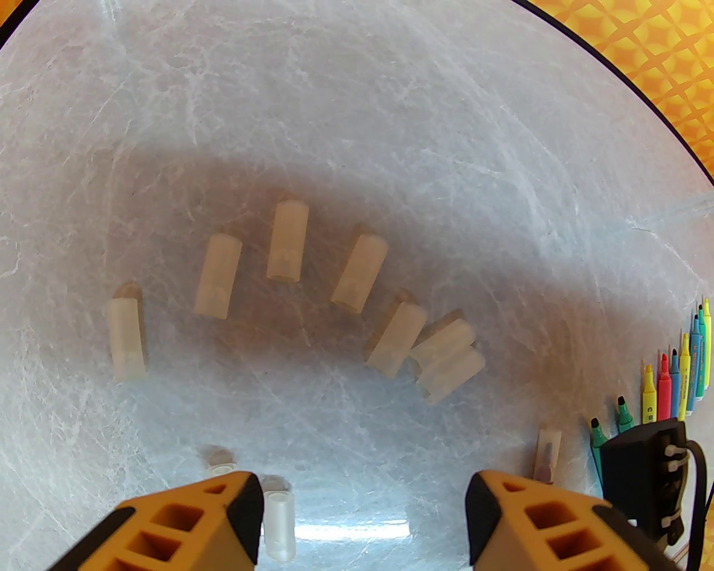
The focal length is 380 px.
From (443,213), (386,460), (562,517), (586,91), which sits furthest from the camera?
(586,91)

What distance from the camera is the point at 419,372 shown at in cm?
18.9

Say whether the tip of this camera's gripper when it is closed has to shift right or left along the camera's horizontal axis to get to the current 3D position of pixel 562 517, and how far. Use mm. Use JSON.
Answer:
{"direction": "right", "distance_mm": 51}

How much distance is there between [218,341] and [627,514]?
212 mm

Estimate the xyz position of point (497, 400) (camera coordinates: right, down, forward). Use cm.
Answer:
(8.3, 5.8, 20.3)

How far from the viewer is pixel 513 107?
0.234 metres

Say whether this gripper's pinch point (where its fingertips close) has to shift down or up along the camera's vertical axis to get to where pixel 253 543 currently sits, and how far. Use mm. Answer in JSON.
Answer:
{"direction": "down", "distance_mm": 17}

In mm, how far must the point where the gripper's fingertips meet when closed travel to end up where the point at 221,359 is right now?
91

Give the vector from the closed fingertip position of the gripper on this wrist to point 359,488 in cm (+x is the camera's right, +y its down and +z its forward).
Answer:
(0.7, 5.0, 8.2)

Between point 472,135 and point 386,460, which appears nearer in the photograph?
point 386,460

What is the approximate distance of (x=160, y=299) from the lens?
155mm

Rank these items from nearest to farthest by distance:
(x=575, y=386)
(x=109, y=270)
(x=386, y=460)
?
(x=109, y=270), (x=386, y=460), (x=575, y=386)

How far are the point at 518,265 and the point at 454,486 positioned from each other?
0.452 ft

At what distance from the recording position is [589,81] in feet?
0.935

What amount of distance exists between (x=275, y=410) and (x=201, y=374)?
1.50 inches

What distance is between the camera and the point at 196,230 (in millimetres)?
163

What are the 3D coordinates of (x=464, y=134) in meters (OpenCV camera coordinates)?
(0.070, -0.106, 0.215)

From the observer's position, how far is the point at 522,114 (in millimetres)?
237

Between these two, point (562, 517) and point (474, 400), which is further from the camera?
point (474, 400)

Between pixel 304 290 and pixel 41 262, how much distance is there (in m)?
0.143

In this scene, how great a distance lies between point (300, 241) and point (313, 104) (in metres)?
0.082

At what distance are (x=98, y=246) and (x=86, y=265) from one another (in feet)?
0.036

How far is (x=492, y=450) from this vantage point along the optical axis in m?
0.199

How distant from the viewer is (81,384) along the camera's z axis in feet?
0.453

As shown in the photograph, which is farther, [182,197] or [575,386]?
[575,386]

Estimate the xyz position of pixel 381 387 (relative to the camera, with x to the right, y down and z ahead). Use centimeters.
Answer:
(1.3, 4.3, 18.3)

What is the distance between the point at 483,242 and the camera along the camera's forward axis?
209mm
